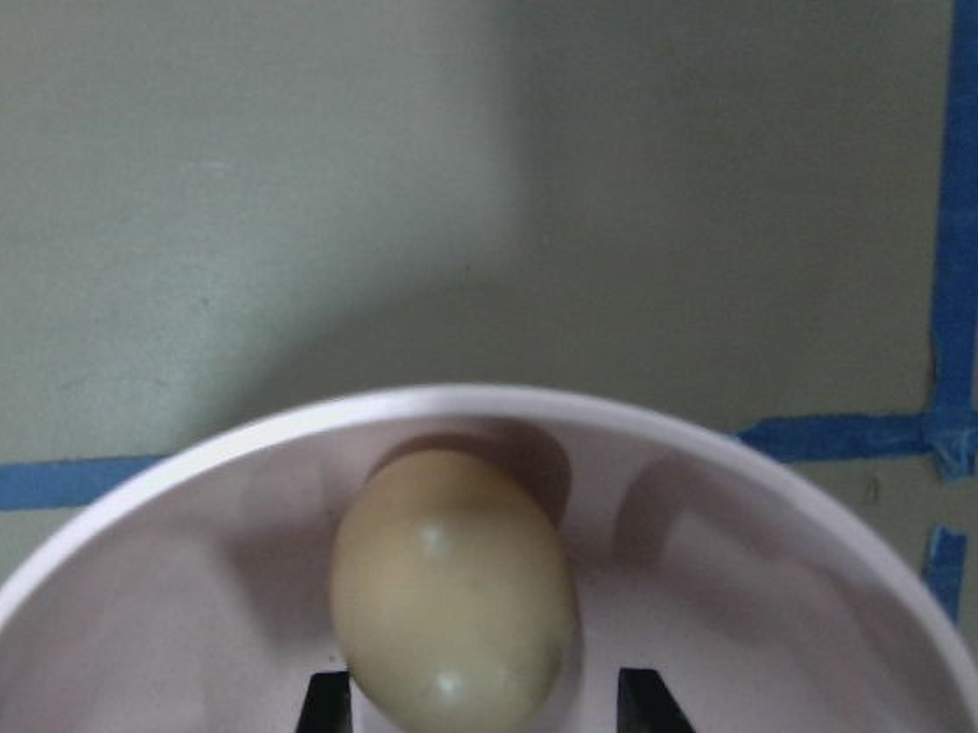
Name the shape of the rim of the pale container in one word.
Round

How wide is the tan egg @ (x=450, y=594), so I know how far to open the claw (centimeters)? Say it as you would aloud.
Five centimetres

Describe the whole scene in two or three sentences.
A smooth, tan, egg-like object rests inside a pale pinkish bowl, near its rim. Two dark gripper tips are visible at the bottom edge of the photo. The bowl sits on a grayish surface marked with strips of blue tape.

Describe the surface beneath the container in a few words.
A plain grayish surface with blue tape

